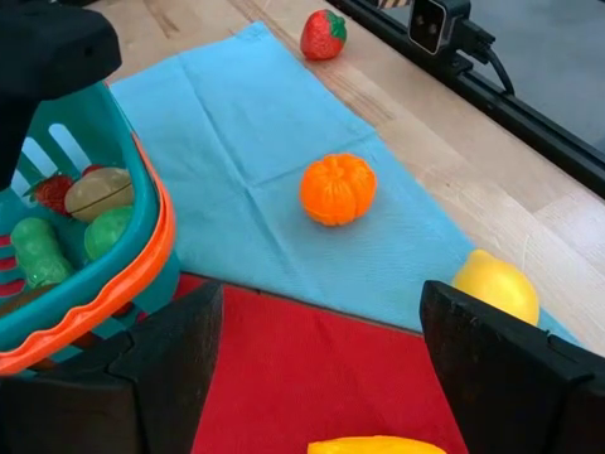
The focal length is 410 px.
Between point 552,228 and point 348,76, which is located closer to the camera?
point 552,228

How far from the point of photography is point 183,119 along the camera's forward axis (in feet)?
1.293

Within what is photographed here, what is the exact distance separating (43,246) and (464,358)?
0.974ft

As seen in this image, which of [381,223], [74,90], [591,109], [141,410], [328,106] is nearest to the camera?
[141,410]

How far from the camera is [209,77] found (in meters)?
0.429

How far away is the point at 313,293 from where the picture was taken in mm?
261

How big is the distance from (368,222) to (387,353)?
0.096m

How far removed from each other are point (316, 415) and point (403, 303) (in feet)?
0.273

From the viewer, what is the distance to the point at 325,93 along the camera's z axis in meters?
0.386

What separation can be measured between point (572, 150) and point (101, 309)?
0.331 meters

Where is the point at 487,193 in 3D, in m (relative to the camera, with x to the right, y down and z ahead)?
(0.132, -0.024, 0.298)

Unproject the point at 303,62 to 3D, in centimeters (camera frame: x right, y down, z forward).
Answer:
(0.0, -17.0, 42.4)

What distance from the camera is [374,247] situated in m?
0.277

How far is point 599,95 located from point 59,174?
1.805 meters

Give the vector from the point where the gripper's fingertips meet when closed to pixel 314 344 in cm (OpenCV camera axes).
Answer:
(0.1, 4.9, 13.1)

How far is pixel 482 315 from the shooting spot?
8.3 centimetres

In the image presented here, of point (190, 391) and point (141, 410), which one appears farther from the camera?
point (190, 391)

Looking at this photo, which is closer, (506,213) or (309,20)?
(506,213)

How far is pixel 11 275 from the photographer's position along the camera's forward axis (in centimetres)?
30.1

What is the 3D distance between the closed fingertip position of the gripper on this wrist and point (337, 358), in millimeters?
136

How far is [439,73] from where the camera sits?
14.97 inches

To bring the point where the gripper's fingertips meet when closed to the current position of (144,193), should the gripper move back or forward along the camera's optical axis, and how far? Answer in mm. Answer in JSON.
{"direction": "forward", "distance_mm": 95}

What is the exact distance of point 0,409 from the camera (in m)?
0.033

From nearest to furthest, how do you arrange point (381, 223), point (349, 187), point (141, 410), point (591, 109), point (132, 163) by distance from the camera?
point (141, 410) < point (132, 163) < point (349, 187) < point (381, 223) < point (591, 109)

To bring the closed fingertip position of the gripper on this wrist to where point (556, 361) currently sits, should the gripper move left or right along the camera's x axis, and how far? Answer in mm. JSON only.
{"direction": "right", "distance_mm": 34}

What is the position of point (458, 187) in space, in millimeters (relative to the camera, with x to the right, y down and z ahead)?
(114, -29, 304)

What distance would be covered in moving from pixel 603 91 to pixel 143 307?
1853 millimetres
